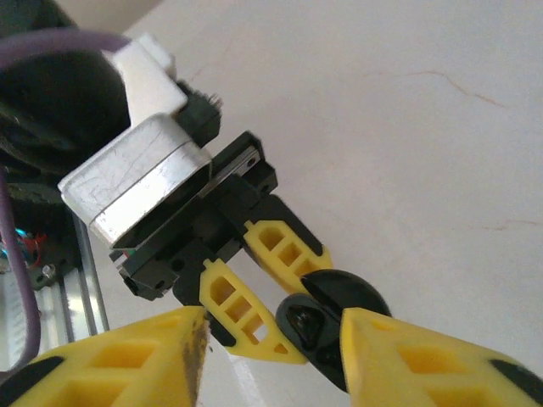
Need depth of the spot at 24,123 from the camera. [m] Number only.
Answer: 0.149
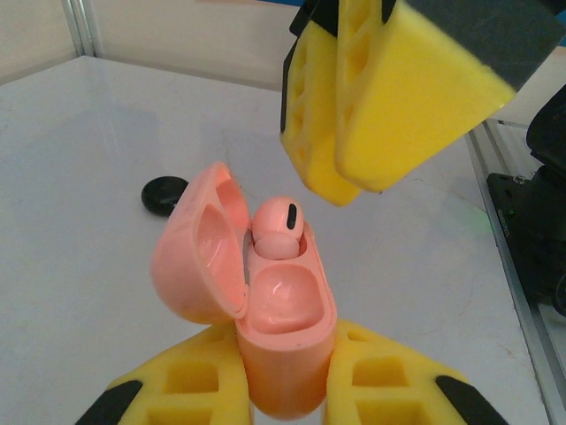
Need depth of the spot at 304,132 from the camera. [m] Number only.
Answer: 0.110
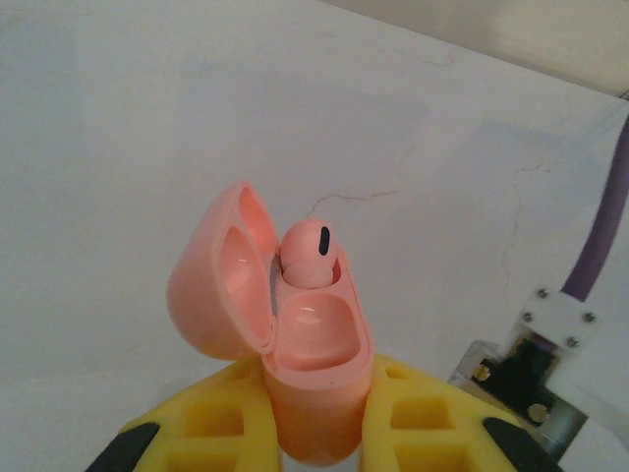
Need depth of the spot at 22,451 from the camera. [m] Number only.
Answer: 0.140
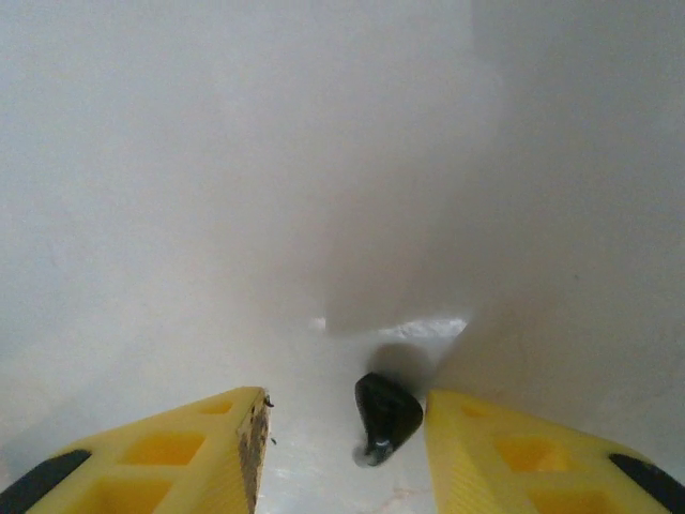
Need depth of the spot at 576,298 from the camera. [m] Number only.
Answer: 0.073
